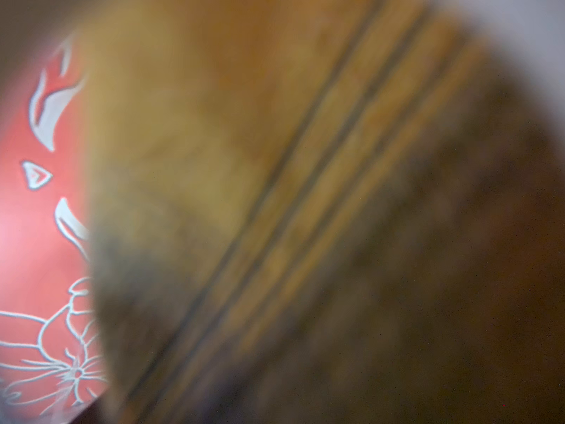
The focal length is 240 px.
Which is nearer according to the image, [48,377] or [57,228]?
[57,228]

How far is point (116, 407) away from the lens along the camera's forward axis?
0.061 meters

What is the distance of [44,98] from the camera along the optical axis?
325mm

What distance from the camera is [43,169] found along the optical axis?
35.4 centimetres

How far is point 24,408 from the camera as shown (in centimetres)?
49.3

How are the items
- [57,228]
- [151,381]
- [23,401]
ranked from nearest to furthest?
[151,381] → [57,228] → [23,401]

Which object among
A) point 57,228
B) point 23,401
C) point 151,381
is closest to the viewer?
point 151,381

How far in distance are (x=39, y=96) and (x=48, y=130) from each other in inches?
1.67

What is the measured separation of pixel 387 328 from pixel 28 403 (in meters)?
0.771

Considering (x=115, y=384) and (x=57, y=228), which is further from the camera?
(x=57, y=228)

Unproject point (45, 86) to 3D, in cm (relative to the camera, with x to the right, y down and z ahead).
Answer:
(-32.5, -16.1, 32.1)

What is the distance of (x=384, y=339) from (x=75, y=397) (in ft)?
2.497

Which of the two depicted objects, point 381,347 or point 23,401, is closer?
point 381,347

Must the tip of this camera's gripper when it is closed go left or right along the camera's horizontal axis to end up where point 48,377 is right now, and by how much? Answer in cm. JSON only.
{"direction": "left", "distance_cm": 48.5}

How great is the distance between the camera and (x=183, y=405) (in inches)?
3.34

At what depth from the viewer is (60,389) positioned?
51.4 cm

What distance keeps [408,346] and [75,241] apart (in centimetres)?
52.1

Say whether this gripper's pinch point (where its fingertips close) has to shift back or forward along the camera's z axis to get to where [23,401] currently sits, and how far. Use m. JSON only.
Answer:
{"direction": "forward", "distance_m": 0.390}

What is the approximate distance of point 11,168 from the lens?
1.123 ft

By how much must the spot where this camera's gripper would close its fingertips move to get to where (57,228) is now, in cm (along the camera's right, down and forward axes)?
(-37.5, -2.4, 29.7)

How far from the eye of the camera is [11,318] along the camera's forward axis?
1.371 feet

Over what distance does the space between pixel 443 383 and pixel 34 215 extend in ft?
1.757

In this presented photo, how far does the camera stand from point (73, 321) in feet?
1.535

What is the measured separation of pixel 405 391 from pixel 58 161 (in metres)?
0.485

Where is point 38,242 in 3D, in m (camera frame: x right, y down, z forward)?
(-0.403, 0.046, 0.390)

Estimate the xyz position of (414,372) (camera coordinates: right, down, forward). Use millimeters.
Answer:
(39, 45, 72)

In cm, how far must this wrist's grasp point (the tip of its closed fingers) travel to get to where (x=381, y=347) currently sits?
3.7
